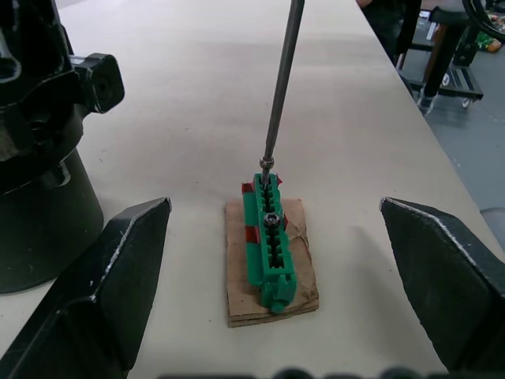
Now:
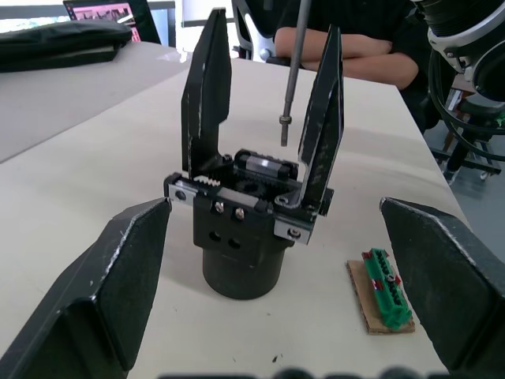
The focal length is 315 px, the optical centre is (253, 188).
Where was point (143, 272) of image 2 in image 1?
on the gripper
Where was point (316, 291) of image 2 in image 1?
hidden
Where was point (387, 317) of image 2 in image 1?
[262, 290]
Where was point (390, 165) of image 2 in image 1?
[328, 70]
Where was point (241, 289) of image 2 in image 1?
out of view
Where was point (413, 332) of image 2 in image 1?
[315, 310]
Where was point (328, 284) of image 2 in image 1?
[183, 243]
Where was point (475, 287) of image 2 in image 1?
on the gripper
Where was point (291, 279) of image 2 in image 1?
hidden
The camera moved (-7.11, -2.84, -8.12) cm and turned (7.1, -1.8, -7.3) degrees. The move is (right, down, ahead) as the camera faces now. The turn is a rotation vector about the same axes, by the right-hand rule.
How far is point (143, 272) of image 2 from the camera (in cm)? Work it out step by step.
Same point in image 1: it moves with the camera, so can't triangulate
Estimated depth ≈ 7.8 cm
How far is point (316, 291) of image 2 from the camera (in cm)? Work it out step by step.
Same point in image 1: hidden, so can't triangulate
Estimated depth ≈ 18.6 cm
